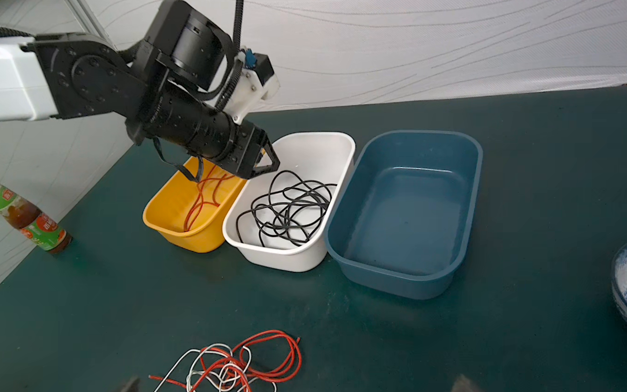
Question: Please report the distance between the lens and the spot at (180, 378). No need to be exact. Answer in a sentence.
Answer: The distance from the camera to the spot at (180, 378) is 38 centimeters.

Question: What depth does the camera see the spot at (525, 333) at? No need to be exact. Answer in a sentence.
Answer: The camera sees the spot at (525, 333) at a depth of 33 centimeters.

Question: If I'm looking through this camera, how far away is the spot at (192, 73)? No need to be exact. Answer in a sentence.
Answer: The spot at (192, 73) sits 33 centimeters from the camera.

Question: Is it the spot at (286, 42) or the spot at (510, 276) that's farther from the camera? Answer in a sentence.
Answer: Ranking the spot at (286, 42) and the spot at (510, 276) by depth, the farther comes out as the spot at (286, 42).

